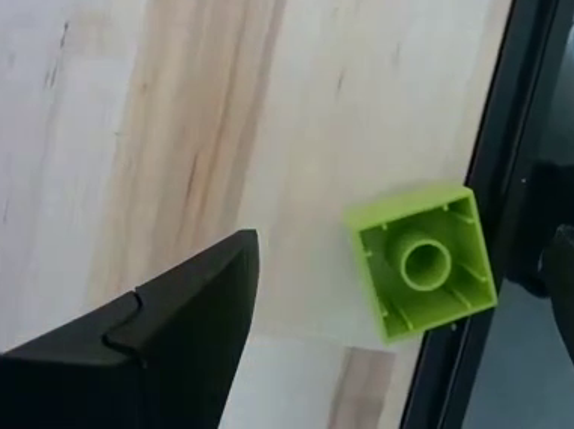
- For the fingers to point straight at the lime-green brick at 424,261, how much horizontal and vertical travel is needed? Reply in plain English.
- Translate 0.8 cm to the right and 1.4 cm down.
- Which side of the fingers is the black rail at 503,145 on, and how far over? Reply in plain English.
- Something like 3.5 cm to the right.
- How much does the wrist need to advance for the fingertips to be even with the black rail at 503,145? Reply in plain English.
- The black rail at 503,145: 4.5 cm.
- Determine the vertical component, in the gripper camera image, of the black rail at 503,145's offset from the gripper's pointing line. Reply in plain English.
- Roughly 1.0 cm up.
